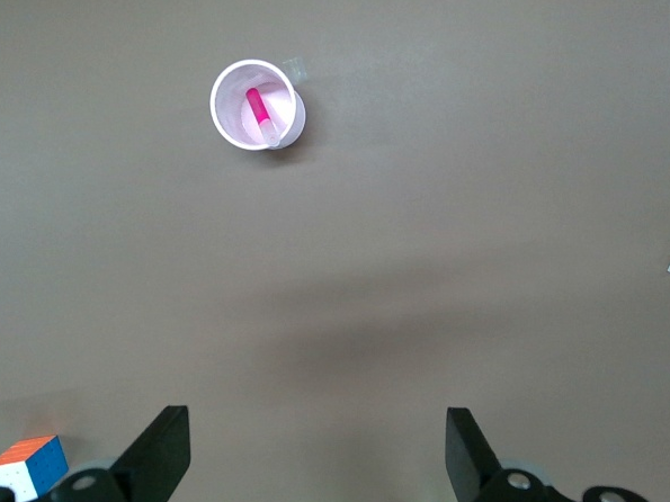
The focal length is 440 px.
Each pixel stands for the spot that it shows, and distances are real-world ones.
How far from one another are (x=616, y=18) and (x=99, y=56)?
62.3 cm

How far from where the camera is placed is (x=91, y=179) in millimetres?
574

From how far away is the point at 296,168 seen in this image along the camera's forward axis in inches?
21.82

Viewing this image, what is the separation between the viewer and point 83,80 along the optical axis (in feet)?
1.808

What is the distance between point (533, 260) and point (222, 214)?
0.407 m

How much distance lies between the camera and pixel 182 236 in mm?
580

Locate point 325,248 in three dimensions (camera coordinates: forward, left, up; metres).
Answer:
(0.571, 0.011, 0.004)

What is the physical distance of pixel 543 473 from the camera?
0.608 meters

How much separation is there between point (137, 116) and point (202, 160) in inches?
3.80

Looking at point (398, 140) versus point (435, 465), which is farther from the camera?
point (435, 465)

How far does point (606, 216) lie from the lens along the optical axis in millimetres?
540

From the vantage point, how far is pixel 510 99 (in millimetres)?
522

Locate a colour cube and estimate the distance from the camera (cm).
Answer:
(27, 468), 59.4 cm

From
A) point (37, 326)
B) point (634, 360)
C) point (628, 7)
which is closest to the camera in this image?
point (628, 7)

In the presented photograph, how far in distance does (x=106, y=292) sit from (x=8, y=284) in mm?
138

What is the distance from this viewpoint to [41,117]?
0.563 m

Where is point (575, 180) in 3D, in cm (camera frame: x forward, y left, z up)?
(53.4, -30.1, 8.8)

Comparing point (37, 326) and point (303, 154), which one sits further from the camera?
point (37, 326)
